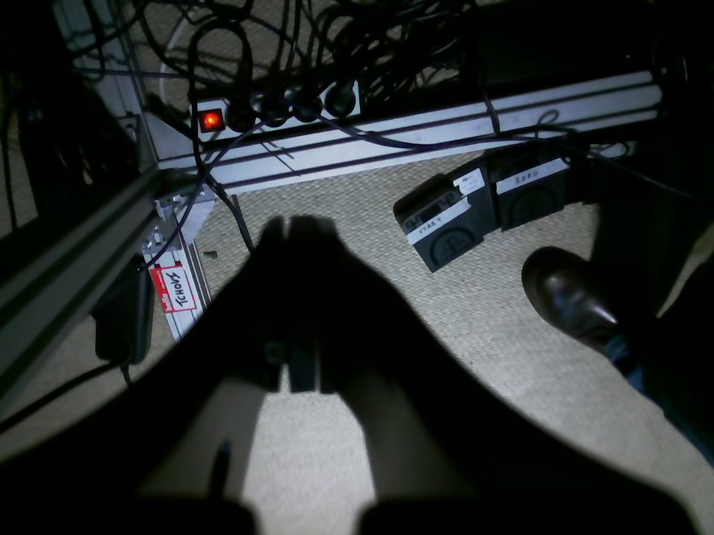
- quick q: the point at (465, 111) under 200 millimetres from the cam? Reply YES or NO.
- NO
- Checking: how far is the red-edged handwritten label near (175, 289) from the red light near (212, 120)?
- 247 millimetres
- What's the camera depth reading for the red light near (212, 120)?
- 491 millimetres
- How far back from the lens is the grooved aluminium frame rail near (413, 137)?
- 530 millimetres
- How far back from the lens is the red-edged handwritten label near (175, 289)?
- 573 millimetres
